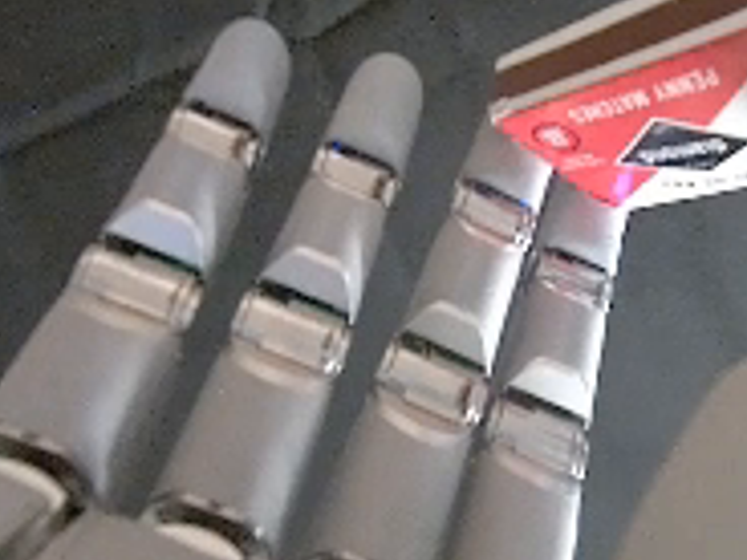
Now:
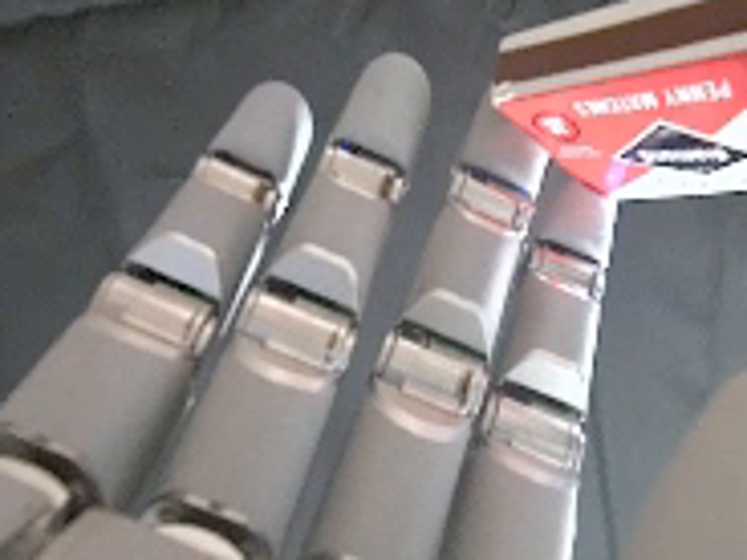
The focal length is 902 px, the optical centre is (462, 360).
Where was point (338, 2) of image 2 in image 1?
out of view
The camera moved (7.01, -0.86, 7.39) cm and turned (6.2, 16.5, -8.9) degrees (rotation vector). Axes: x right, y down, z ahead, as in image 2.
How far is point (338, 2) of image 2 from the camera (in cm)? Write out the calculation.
In image 1: out of view, so can't triangulate
Depth by eye ≈ 54.5 cm
